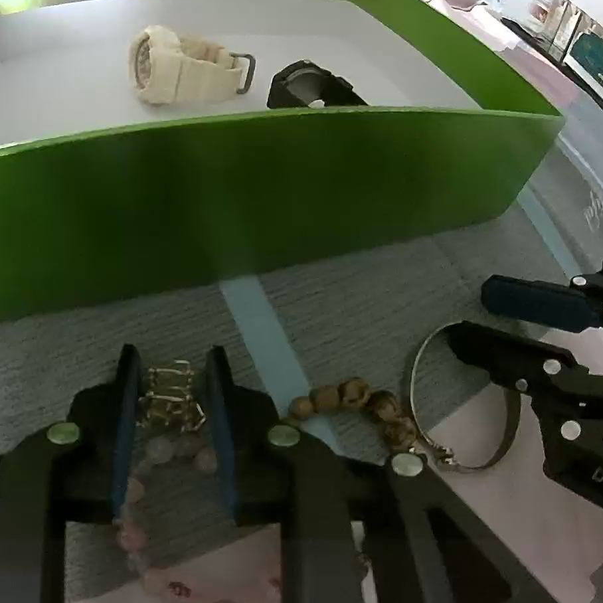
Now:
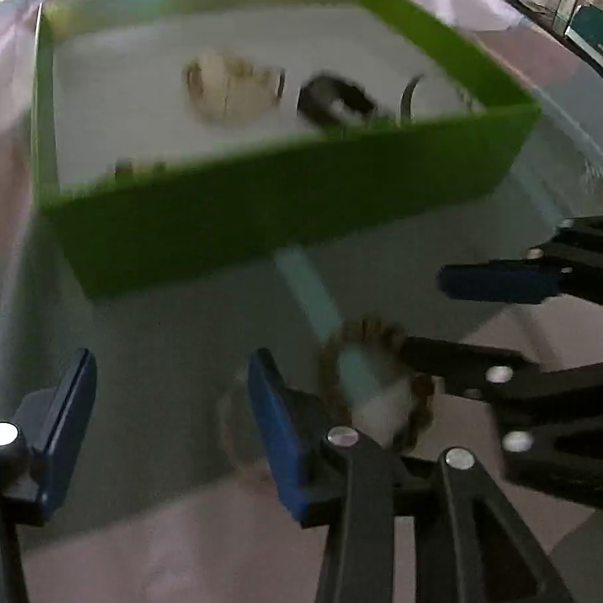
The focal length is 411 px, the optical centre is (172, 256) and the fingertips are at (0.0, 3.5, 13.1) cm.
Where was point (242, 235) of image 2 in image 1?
[177, 249]
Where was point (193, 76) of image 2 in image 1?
[142, 54]
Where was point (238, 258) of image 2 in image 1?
[172, 284]
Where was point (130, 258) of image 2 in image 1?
[12, 270]
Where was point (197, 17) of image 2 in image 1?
out of view
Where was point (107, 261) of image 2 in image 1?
out of view
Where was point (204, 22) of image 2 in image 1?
[168, 3]
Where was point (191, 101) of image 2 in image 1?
[137, 85]
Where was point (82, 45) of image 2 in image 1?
[21, 20]
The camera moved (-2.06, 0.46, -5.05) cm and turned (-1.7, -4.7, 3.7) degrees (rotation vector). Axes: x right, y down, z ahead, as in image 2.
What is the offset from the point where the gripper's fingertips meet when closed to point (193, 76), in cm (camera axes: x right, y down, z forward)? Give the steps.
Same point in image 1: (142, 54)
Lens distortion: noticeable, but triangulation still works here
Corrected for the turn = (142, 54) rotated by (1.7, 4.7, -3.7) degrees = (162, 41)
Disparity in y = 41 - 76 = -35 px
Pixels from centre = 41 - 256 = -215 px
Depth = (focal length × move down - pixels from centre × move ahead) / disparity = (411 × 0.46 - (-215) × (-5.05)) / (-35) = (189.06 - 1085.75) / (-35) = -896.69 / (-35) = 25.6 cm
Right of the camera ≈ 1.4 cm
Down from the camera ≈ -12.0 cm
From the fingertips = (right, down, depth) - fingertips = (1.4, -12.0, 25.6) - (0.0, 3.5, 13.1) = (1.4, -15.5, 12.5) cm
Between the fingers? no
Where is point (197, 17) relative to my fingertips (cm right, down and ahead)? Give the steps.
Same point in image 1: out of view, so can't triangulate
Depth ≈ 28.1 cm
Right of the camera ≈ 2.0 cm
Down from the camera ≈ -18.6 cm
From the fingertips = (right, down, depth) - fingertips = (2.0, -18.6, 28.1) - (0.0, 3.5, 13.1) = (2.0, -22.1, 15.0) cm
Between the fingers? no
